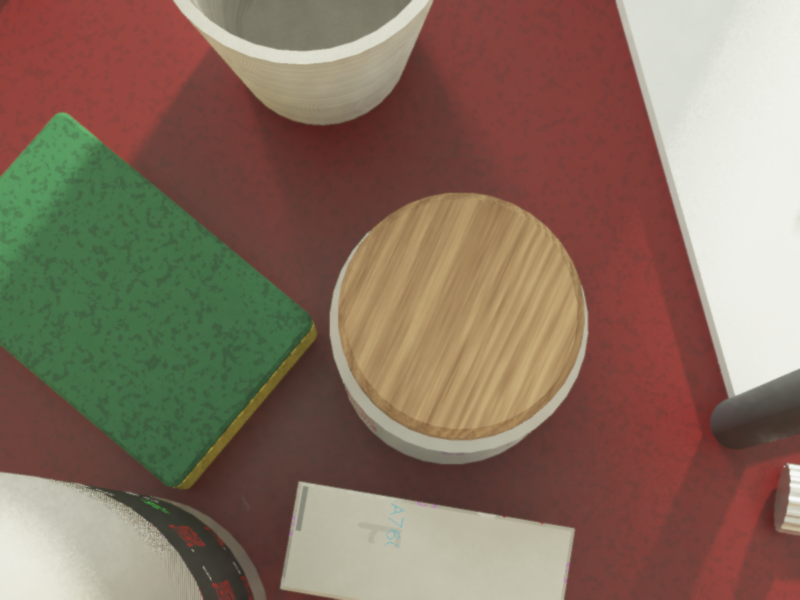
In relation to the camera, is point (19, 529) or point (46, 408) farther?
point (46, 408)

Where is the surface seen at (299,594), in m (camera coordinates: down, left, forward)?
(0.083, 0.028, 0.505)

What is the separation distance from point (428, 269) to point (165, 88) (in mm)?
138

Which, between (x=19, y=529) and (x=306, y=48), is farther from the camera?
(x=306, y=48)

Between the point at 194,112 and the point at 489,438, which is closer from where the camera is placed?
the point at 489,438

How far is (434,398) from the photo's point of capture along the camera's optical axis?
41.8cm

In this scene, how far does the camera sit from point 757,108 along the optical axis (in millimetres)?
513

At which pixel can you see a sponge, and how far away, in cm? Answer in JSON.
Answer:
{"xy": [135, 305], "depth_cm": 48.5}

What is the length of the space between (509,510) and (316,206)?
0.341ft

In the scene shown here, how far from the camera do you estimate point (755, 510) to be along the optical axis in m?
0.508

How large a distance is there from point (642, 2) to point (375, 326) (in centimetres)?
15.4

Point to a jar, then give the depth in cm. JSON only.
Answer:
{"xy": [458, 327], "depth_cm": 42.0}

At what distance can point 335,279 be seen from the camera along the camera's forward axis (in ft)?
1.695

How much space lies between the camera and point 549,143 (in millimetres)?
522

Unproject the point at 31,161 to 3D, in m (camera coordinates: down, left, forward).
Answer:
(-0.038, 0.101, 0.490)

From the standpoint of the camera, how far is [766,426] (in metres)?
0.443

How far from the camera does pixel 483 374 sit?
419 mm

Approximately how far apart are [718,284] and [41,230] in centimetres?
19.0

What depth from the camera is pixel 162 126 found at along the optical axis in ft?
1.715
